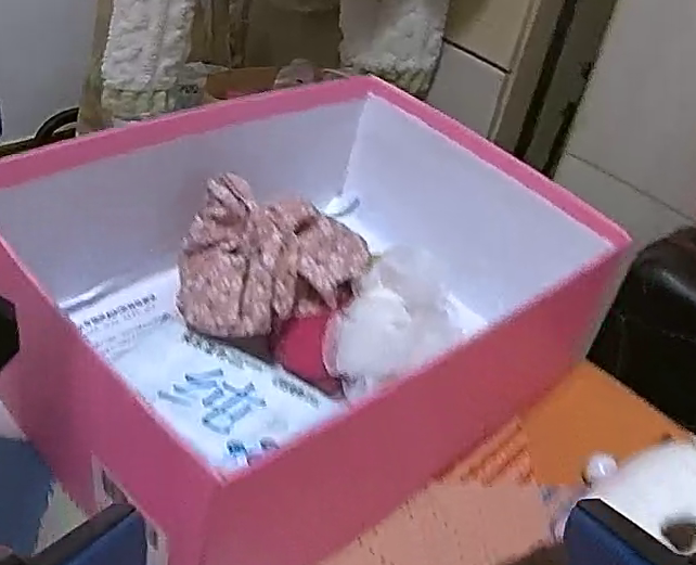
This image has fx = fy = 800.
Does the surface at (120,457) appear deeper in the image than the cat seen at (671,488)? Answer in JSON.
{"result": false}
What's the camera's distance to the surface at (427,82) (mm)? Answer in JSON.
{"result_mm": 1432}
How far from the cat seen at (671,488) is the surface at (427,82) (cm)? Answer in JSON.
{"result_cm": 118.2}
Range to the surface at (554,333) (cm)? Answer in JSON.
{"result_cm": 41.4}
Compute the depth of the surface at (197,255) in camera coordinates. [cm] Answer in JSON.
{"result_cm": 43.0}
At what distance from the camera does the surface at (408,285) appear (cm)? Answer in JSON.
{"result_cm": 40.0}
